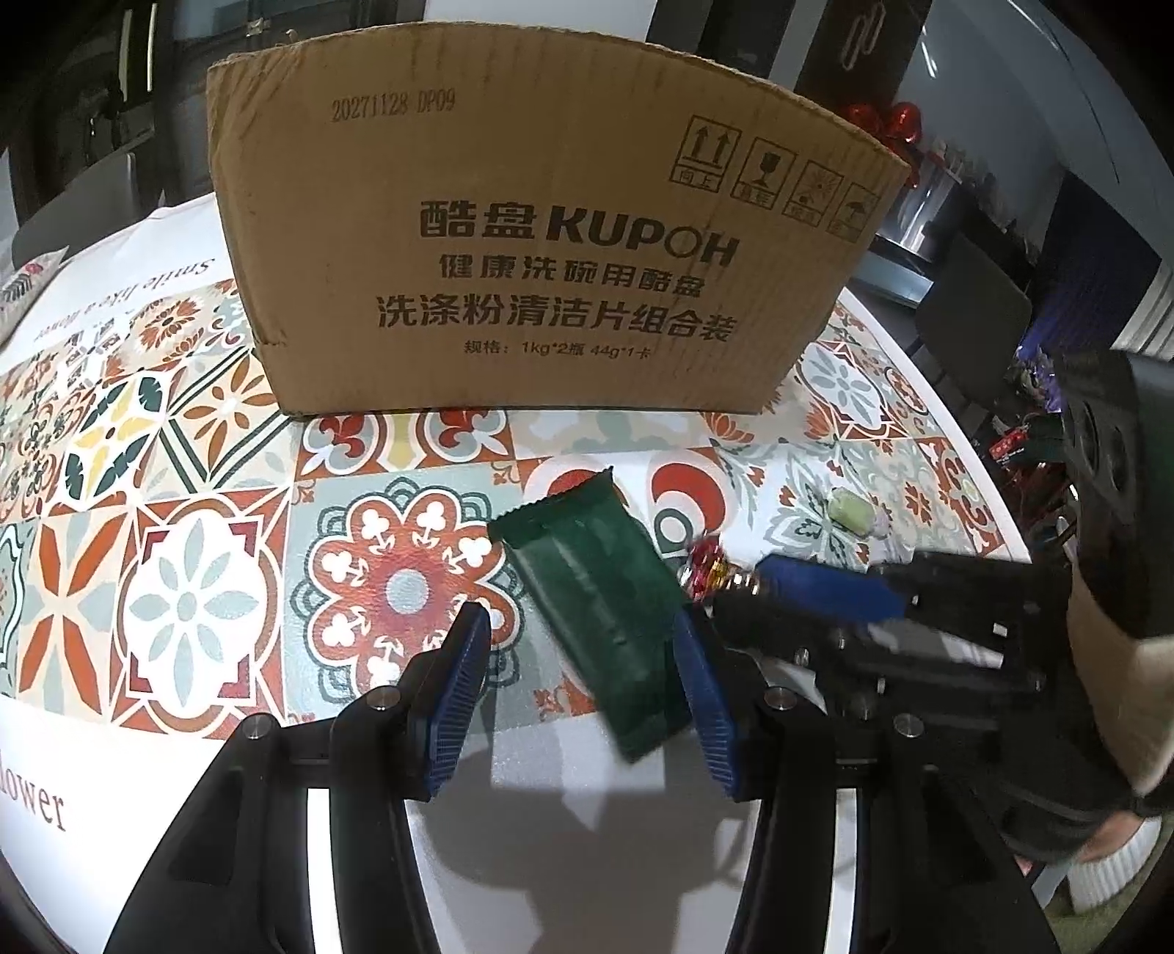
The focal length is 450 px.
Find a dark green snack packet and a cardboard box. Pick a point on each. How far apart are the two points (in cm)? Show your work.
Dark green snack packet: at (588, 564), depth: about 14.6 cm
Cardboard box: at (458, 213), depth: about 10.7 cm
Gap in the image plane: about 10.9 cm
Depth gap = 14.6 - 10.7 = 3.9 cm
Straight-line distance = sqrt(gap in the image plane^2 + depth gap^2) = sqrt(10.9^2 + 3.9^2) = 11.6 cm
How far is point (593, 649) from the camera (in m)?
0.13
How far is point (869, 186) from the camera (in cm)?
10.5
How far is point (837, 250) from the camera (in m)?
0.13
